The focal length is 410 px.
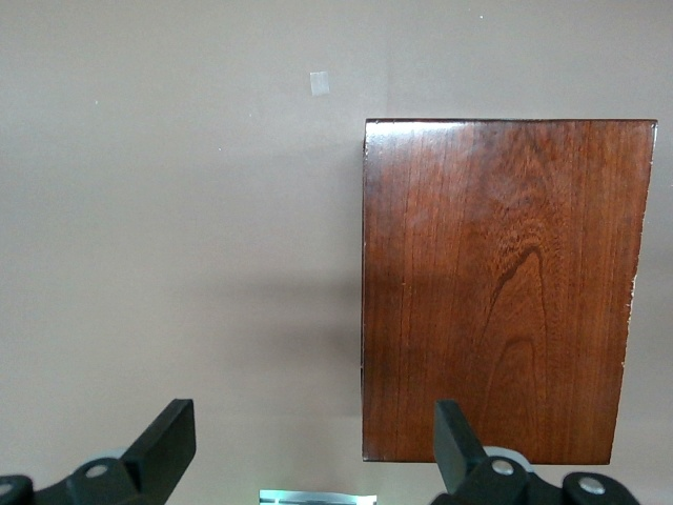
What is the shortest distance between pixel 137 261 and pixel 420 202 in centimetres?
44.7

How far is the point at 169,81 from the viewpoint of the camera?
0.558 metres

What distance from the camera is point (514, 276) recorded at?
1.253ft

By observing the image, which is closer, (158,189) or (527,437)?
(527,437)

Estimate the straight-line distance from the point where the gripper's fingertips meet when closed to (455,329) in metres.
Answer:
0.260

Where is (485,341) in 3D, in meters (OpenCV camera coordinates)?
(0.141, 0.082, 0.395)

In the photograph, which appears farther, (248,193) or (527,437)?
(248,193)

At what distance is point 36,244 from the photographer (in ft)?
1.991

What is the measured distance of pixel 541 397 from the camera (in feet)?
1.325

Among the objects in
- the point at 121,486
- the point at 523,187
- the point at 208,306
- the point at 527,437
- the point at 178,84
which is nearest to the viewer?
the point at 121,486

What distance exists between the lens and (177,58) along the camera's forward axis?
552 mm

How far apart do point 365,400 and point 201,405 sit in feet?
1.164

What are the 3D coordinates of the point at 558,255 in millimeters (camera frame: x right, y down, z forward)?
(204, -2, 377)

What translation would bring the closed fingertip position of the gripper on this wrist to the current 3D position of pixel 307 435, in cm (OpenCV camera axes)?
(-4.1, 22.3, 48.7)

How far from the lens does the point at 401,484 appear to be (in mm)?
664

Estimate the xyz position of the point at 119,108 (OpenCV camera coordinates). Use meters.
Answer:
(-0.309, -0.208, 0.567)

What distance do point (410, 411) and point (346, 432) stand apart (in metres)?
0.275

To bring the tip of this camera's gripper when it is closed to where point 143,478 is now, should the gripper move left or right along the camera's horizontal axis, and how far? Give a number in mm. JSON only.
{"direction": "left", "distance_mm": 46}

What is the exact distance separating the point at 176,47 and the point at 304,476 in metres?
0.675

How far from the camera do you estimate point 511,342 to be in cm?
39.4

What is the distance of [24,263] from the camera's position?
613 millimetres

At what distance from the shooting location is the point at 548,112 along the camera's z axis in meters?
0.552

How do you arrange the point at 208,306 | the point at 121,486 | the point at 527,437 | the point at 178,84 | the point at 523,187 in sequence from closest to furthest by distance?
the point at 121,486 → the point at 523,187 → the point at 527,437 → the point at 178,84 → the point at 208,306

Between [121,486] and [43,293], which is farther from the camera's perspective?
[43,293]

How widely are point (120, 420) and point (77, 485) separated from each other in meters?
0.662

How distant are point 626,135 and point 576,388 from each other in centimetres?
24.3

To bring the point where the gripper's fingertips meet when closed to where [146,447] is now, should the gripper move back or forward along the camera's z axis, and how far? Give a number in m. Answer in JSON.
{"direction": "back", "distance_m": 0.047}
